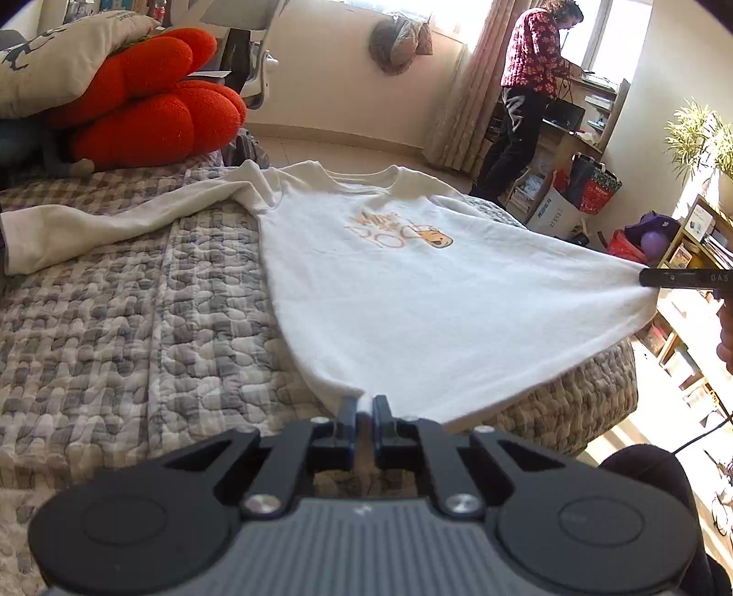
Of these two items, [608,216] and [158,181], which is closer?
[158,181]

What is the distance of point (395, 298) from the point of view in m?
0.287

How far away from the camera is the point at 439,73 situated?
1977 millimetres

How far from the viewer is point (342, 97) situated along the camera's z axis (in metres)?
2.005

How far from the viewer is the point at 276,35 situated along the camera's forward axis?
156.6 cm

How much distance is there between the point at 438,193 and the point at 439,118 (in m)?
2.092

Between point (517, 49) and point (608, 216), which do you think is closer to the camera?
point (517, 49)

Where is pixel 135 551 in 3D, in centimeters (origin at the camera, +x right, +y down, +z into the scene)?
(-4.0, 4.1, 4.0)

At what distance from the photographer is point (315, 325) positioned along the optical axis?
0.802ft

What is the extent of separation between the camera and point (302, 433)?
0.089 metres

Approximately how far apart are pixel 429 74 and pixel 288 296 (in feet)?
8.317

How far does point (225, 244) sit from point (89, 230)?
0.538ft

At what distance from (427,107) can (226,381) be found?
2.635 meters

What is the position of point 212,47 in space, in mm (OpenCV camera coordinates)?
(-287, -531, 455)

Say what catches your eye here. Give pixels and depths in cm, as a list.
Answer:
- white sweatshirt (412, 285): 30.8 cm

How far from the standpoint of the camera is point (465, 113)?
79.64 inches

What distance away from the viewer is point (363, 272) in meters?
0.311

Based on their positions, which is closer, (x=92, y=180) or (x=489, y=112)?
(x=92, y=180)
